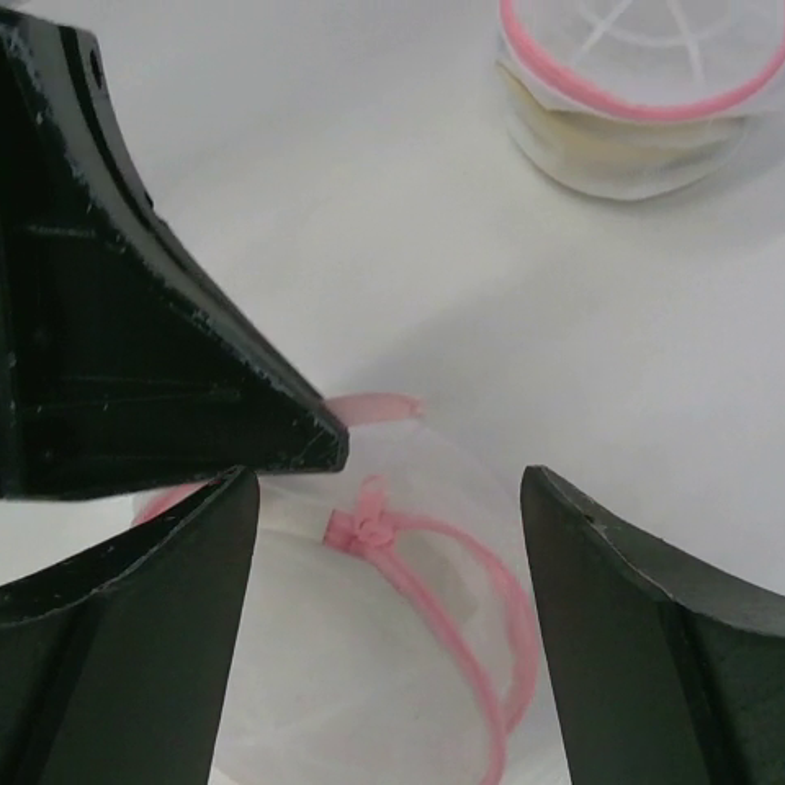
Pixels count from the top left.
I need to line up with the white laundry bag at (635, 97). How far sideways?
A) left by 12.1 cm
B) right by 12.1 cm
B
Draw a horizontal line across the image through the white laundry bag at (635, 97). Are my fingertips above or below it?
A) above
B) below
B
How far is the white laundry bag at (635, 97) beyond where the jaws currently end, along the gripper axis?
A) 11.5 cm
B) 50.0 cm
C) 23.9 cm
C
